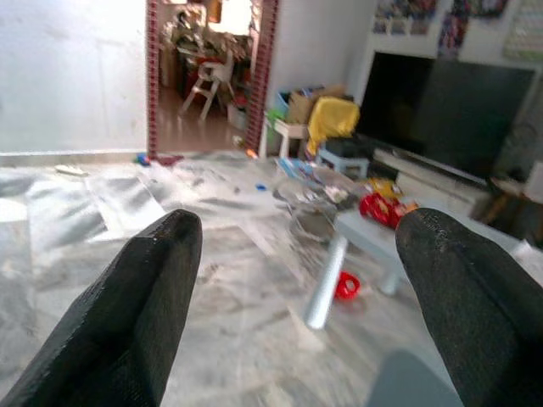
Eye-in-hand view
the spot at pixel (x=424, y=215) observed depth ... 9.4 cm
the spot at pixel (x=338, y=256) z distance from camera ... 110.1 cm
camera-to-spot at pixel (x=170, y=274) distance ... 7.2 cm
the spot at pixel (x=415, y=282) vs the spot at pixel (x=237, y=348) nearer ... The spot at pixel (x=415, y=282)
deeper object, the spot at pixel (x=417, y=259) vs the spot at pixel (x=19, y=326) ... The spot at pixel (x=19, y=326)
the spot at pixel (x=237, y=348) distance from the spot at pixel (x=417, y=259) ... 114.5 cm
